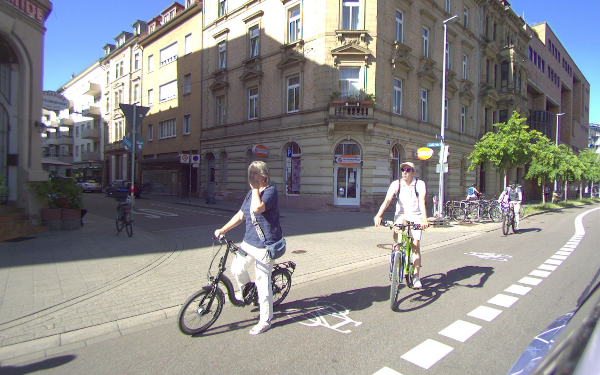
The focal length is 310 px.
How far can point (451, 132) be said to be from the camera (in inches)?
852

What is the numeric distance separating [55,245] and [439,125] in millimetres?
20661

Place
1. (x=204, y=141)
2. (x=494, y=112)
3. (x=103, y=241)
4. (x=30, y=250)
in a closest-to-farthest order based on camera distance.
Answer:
1. (x=30, y=250)
2. (x=103, y=241)
3. (x=204, y=141)
4. (x=494, y=112)

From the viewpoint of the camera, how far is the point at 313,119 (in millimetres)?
16727

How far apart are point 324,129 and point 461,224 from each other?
764 cm

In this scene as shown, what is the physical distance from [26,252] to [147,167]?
88.3 ft

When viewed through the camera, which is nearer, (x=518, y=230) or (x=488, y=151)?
(x=518, y=230)

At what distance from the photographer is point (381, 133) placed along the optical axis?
16.5 meters

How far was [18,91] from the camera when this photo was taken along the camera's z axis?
8.46 meters

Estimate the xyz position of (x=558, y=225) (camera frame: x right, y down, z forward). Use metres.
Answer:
(11.16, 1.69, 13.20)

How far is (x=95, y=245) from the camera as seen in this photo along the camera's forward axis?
7.18 m

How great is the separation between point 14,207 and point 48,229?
982mm

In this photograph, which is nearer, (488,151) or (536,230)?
(536,230)

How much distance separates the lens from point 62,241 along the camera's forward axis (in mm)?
7384

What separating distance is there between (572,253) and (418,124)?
507 inches

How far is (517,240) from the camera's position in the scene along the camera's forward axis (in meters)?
9.03

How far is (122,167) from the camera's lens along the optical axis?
3385 cm

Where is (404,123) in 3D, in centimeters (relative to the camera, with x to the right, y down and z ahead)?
(624, -336, 1784)

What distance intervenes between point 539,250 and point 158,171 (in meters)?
28.2

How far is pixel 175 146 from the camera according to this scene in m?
26.6

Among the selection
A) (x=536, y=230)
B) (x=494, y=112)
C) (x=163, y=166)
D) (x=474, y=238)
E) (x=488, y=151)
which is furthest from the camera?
(x=163, y=166)

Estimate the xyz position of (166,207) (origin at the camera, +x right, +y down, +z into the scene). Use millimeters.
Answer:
(-7569, 1297, 18092)
